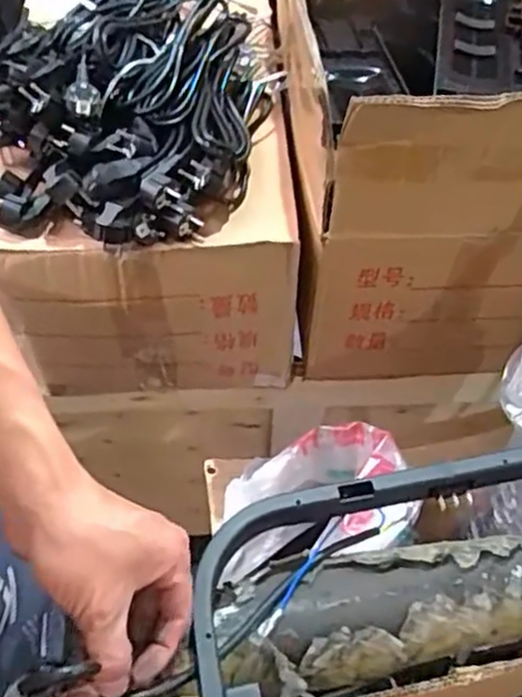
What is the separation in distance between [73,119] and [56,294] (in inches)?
7.07

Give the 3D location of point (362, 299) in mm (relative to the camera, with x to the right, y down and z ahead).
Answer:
(118, -57, 804)

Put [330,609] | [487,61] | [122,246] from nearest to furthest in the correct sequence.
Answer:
1. [330,609]
2. [122,246]
3. [487,61]

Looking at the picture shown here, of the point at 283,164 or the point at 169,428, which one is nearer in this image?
the point at 283,164

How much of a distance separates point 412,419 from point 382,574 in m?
0.563

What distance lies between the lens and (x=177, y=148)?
74.1 centimetres

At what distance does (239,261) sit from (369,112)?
8.44 inches

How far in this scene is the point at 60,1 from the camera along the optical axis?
1.019 metres

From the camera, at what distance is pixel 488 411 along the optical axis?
1.020 meters

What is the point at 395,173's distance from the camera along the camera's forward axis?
660 millimetres

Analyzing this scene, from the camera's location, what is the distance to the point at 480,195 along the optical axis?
68.5 centimetres

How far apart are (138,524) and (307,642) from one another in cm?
15.4

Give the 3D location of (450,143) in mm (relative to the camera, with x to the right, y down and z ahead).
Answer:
(175, -189, 631)

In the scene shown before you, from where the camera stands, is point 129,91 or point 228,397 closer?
point 129,91

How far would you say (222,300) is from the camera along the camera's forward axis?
0.765 meters

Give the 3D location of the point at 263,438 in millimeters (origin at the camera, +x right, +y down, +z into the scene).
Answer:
(6, 136, 1072)

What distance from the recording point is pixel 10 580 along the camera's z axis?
1.709 ft

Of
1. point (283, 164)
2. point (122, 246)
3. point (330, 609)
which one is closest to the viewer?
point (330, 609)

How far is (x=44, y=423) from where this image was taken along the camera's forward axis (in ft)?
1.291

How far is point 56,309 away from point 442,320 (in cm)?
44.4

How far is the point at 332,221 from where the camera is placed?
70.1 centimetres

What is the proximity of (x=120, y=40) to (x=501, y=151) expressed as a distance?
433 mm

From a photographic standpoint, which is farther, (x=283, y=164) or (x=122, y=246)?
(x=283, y=164)
